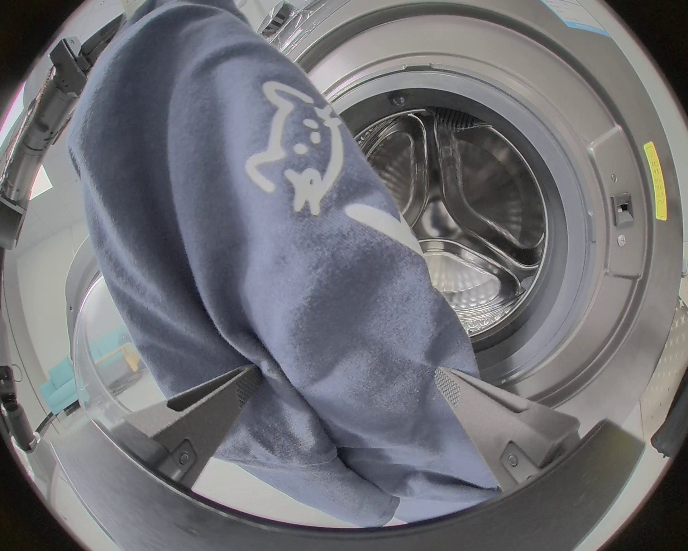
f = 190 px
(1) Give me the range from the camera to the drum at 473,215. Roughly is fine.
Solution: The drum at 473,215 sits about 13 in away.
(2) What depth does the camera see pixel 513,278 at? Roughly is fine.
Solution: 13 in.
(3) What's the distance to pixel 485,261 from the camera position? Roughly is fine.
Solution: It's about 14 in away.
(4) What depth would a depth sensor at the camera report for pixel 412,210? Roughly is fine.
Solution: It's 16 in away.
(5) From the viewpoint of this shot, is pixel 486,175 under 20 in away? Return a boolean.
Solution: true
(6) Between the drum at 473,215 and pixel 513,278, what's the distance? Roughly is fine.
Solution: Just about 7 in.
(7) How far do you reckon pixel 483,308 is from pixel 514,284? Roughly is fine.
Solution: Somewhere around 4 in.
